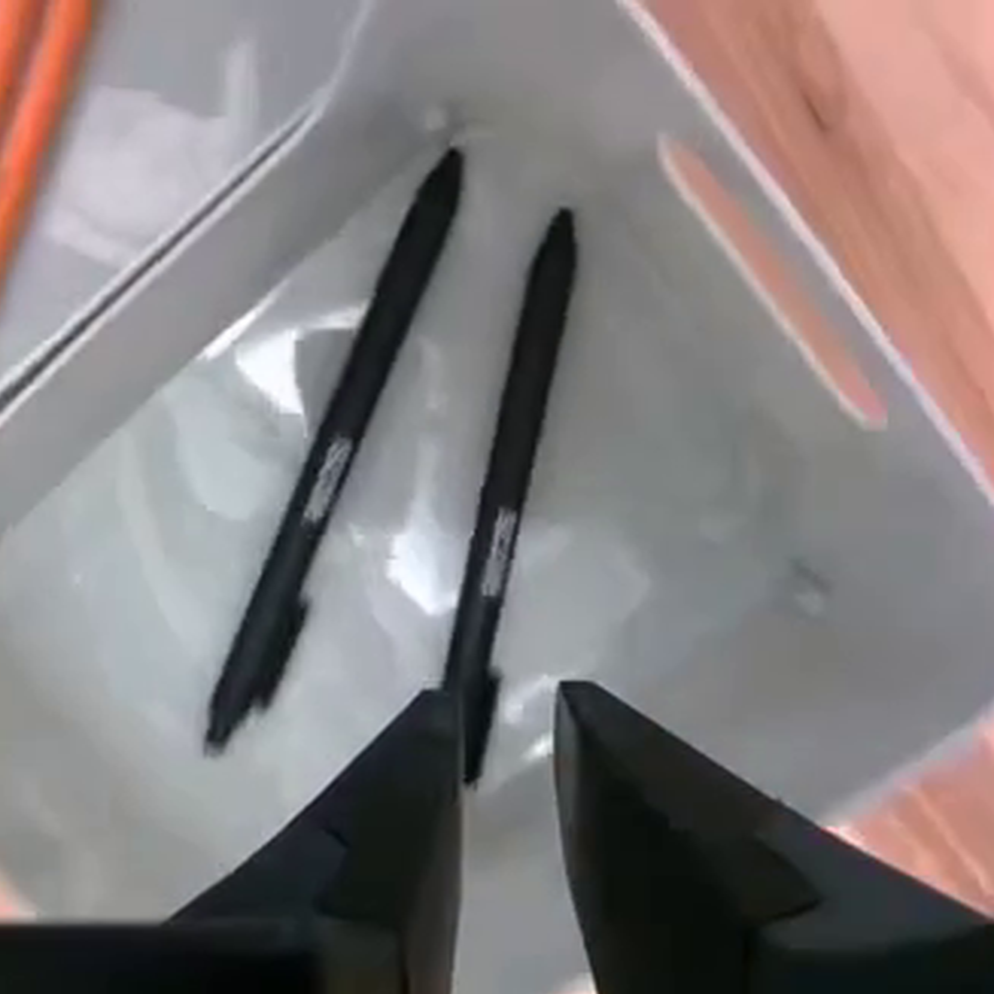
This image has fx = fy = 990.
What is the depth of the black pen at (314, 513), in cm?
22.5
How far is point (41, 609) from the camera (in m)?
0.240
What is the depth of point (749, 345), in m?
0.210
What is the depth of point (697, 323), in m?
0.210
